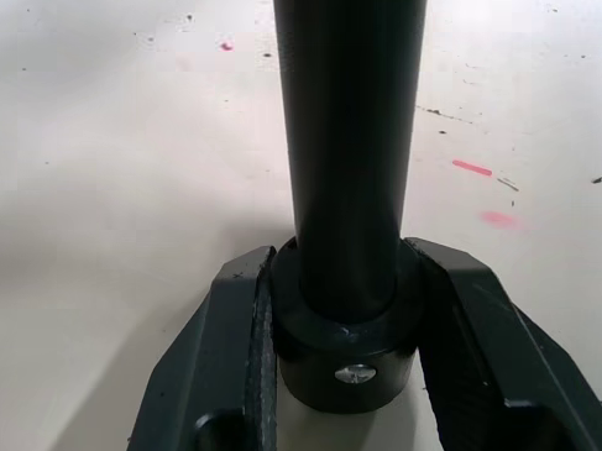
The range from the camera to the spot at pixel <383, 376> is 8 centimeters.
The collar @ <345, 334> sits 8 centimeters from the camera.
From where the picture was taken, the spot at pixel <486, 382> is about 6 centimeters away.
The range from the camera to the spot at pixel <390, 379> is 8 centimeters.
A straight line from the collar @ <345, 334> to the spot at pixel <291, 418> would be 3 centimeters long.
